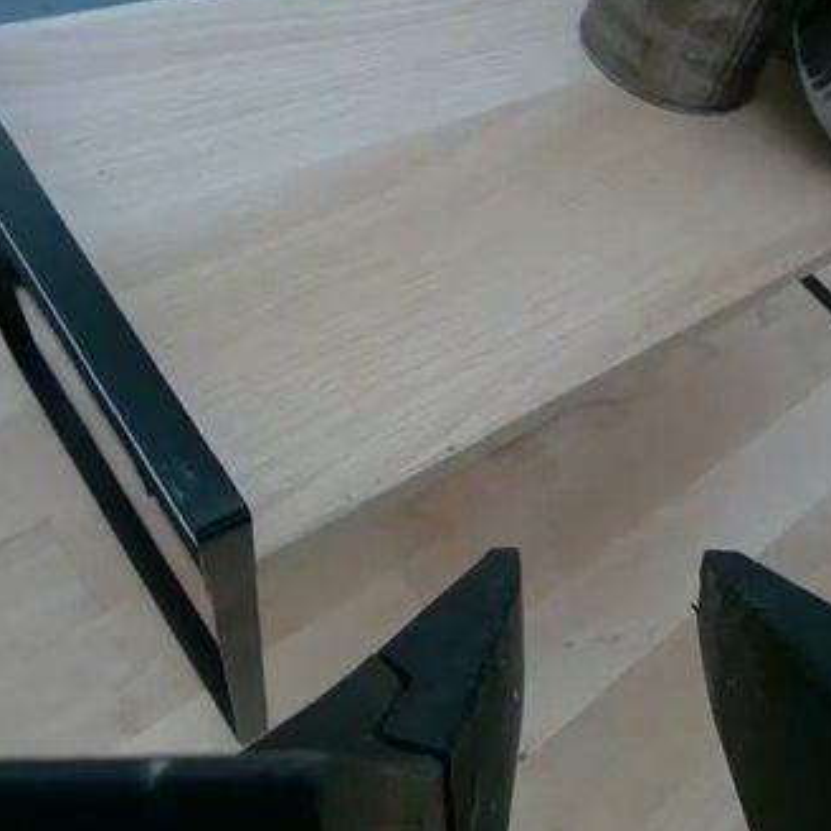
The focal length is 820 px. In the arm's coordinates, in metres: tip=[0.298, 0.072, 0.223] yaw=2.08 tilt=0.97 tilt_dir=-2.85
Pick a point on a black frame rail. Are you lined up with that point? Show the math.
Black frame rail: pixel (24, 249)
Spot straight below the gripper: (369, 824)
Error right in the picture ≈ -0.107 m
Error up in the picture ≈ 0.085 m
Picture right, in the arm's axes = (cos(yaw), sin(yaw)) = (cos(2.08), sin(2.08)) = (-0.487, 0.873)
Picture up, in the arm's axes = (-sin(yaw), cos(yaw)) = (-0.873, -0.487)
Move = error right * picture right + error up * picture up = -0.107 * (-0.487, 0.873) + 0.085 * (-0.873, -0.487) = (-0.022, -0.135) m
New position = tip + move = (0.298, 0.072) + (-0.022, -0.135) = (0.276, -0.063) m
Distance to move = sqrt((-0.022)^2 + (-0.135)^2) = 0.137 m
Lined up (within 0.02 m)? 0.137 >= 0.02, so no
